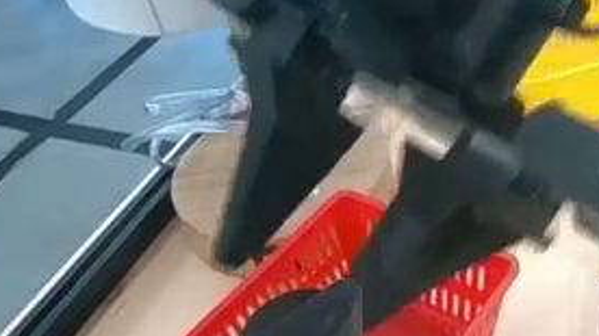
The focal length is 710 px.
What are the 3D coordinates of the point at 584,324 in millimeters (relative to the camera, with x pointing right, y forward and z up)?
(151, 351, -83)

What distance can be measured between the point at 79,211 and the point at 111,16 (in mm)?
1705

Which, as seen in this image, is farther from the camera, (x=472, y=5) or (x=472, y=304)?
(x=472, y=304)

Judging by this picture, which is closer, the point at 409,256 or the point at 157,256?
the point at 409,256

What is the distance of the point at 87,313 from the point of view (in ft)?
1.418

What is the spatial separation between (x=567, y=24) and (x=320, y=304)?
161 mm

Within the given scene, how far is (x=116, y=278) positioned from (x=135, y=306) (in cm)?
2.5

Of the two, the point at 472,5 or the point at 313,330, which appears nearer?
the point at 313,330

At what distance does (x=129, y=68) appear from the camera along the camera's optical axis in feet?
8.215

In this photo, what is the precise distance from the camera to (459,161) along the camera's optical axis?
185 mm

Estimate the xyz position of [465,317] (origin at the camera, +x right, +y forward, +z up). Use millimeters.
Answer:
(86, 353, -77)

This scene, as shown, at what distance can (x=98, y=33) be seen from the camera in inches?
108.17

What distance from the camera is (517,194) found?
187 mm

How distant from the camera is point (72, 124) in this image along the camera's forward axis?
7.485 feet

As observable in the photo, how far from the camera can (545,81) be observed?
436 millimetres

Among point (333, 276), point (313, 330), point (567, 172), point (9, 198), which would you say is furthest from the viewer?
point (9, 198)

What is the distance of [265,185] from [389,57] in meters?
0.066

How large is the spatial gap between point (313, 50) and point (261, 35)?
0.018 metres

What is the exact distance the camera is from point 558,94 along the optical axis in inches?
17.53

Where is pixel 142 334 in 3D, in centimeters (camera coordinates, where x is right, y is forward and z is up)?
(-8.6, 41.6, -9.4)

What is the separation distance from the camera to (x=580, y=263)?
0.381 m

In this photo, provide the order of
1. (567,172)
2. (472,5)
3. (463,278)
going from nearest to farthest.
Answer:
1. (567,172)
2. (472,5)
3. (463,278)

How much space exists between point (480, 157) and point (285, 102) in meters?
0.082
